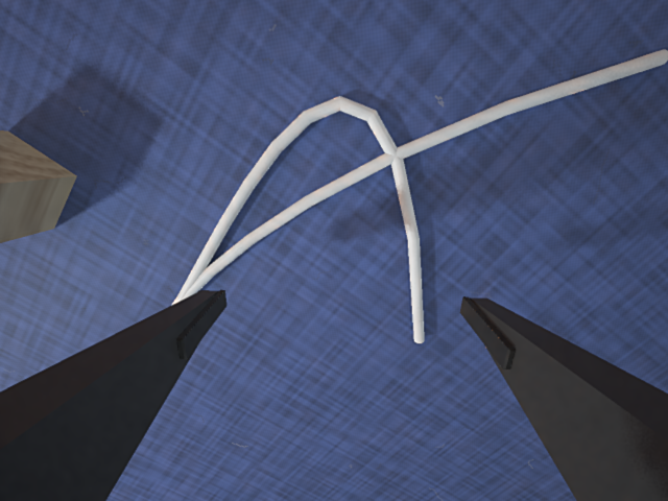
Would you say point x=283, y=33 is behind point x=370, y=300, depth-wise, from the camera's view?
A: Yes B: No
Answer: B
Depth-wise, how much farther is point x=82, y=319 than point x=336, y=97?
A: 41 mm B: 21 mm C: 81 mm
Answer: A
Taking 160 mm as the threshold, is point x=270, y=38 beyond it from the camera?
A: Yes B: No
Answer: B
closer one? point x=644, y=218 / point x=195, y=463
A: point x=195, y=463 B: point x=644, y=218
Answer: B
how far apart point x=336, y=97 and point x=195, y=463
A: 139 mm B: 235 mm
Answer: B
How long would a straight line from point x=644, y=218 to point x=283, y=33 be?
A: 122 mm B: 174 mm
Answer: B
